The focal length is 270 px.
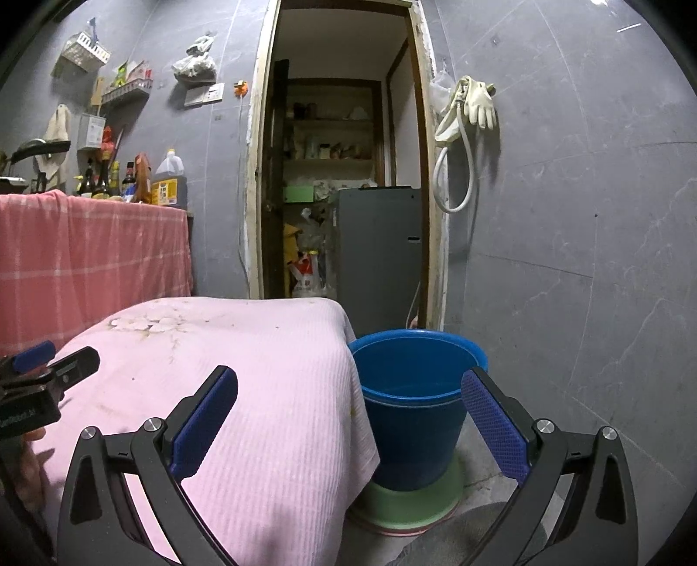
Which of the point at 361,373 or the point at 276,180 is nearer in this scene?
the point at 361,373

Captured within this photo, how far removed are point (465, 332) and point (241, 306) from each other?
899 mm

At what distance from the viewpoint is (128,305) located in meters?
0.472

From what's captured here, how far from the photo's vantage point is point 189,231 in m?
0.859

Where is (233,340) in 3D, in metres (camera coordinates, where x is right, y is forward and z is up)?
(-0.139, 0.298, -0.069)

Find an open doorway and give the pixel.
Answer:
[344,183]

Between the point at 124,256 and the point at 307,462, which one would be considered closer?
the point at 307,462

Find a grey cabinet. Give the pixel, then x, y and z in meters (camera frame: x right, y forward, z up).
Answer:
(379,243), at (0.156, 1.346, 0.200)

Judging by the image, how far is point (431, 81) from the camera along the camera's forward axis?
2.757 feet

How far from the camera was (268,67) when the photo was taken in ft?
2.653

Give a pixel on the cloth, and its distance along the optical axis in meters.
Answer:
(244, 370), 0.240 meters

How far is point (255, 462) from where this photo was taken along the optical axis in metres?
0.147

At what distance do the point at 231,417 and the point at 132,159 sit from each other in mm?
1175

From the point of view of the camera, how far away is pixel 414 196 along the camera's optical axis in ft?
4.437

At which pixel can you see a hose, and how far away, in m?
(470, 163), 0.824 m

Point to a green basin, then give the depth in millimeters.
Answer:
[414,505], 400 millimeters

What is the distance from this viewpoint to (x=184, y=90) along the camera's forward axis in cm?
73.7

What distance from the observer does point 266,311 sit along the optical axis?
0.432 meters

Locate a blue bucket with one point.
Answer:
(414, 392)

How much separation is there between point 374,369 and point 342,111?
2.253m

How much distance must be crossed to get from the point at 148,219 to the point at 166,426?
0.712 meters

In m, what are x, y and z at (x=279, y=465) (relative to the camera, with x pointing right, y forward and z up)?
(-0.048, 0.152, -0.128)

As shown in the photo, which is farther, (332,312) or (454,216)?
(454,216)
